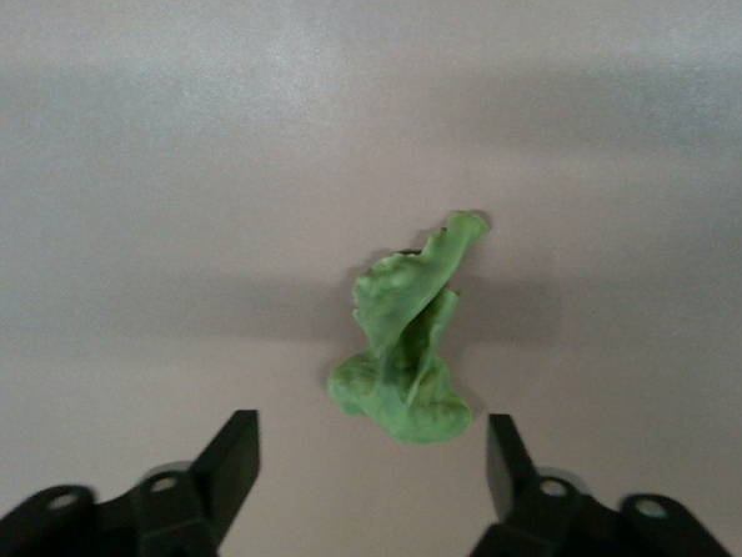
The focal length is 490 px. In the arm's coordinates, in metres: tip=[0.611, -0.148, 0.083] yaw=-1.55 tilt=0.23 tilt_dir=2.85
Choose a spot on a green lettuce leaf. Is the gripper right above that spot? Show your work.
Green lettuce leaf: pixel (405, 346)
Spot straight below the gripper: (388, 366)
Offset right in the image ≈ 0.007 m
Offset up in the image ≈ 0.004 m
Image right, in the arm's axes = (cos(yaw), sin(yaw)) = (cos(-1.55), sin(-1.55)) = (0.021, -1.000)
Image up, in the arm's axes = (-sin(yaw), cos(yaw)) = (1.000, 0.021)
Move = offset right × image right + offset up × image up = 0.007 × (0.021, -1.000) + 0.004 × (1.000, 0.021) = (0.004, -0.007) m
Target = tip + move = (0.611, -0.148) + (0.004, -0.007) = (0.615, -0.155) m
Distance to move = √(0.004² + (-0.007)²) = 0.008 m
Lined up (within 0.02 m)? 0.008 < 0.02, so yes
